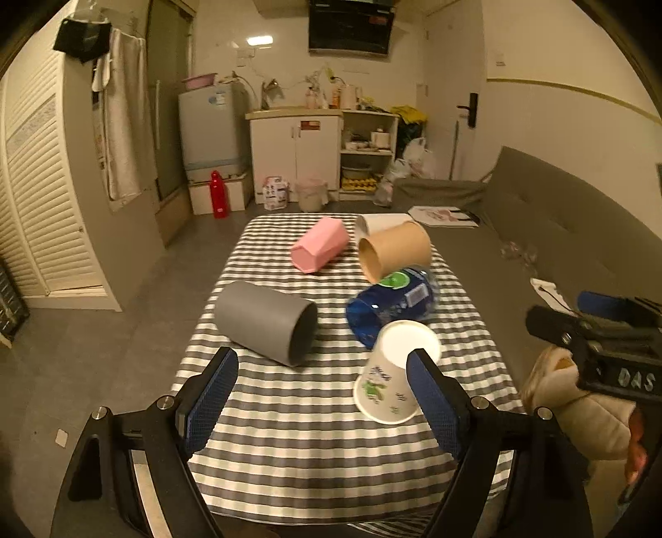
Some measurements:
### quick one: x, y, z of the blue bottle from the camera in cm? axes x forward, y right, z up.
(26.2, 8.8, -1.4)

